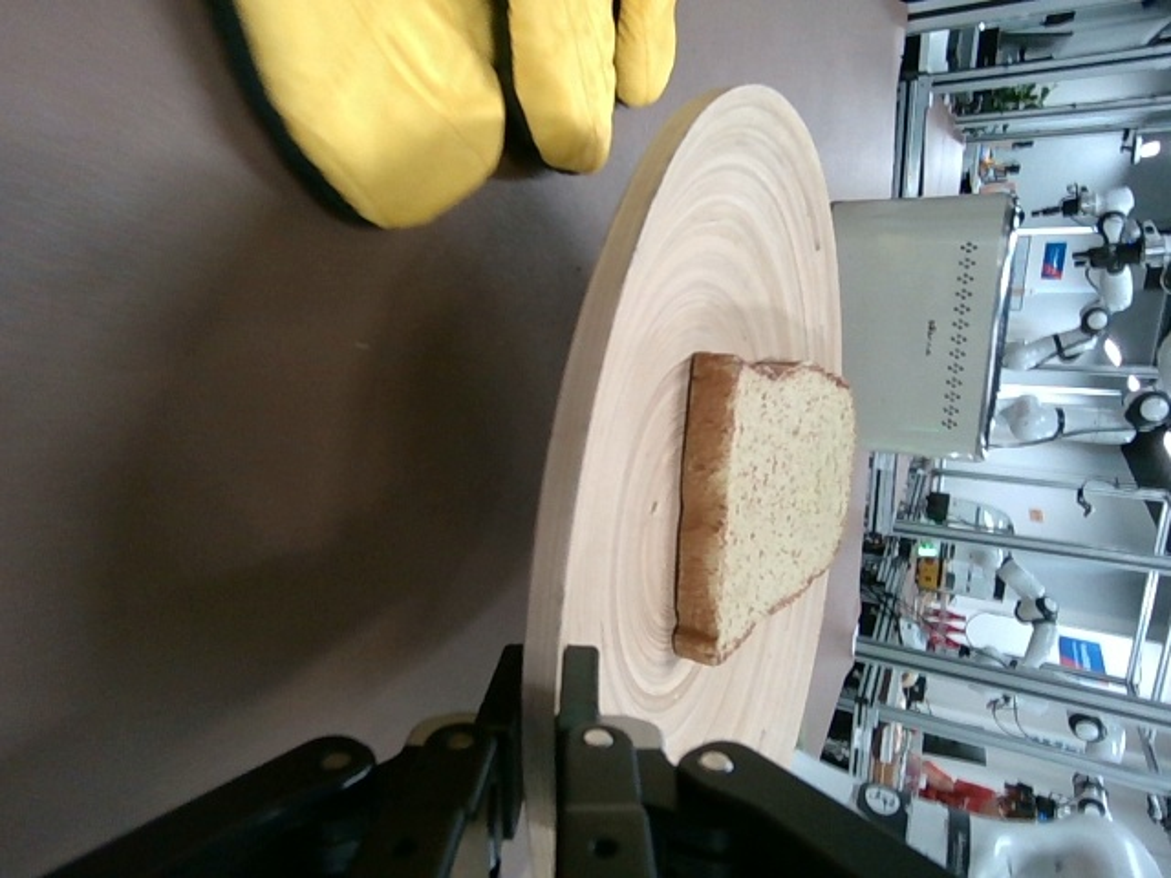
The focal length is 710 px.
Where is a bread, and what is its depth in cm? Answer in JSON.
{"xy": [771, 425], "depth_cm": 27.1}
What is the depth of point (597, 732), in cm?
12.1
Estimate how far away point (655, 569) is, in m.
0.243
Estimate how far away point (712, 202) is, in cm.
22.2
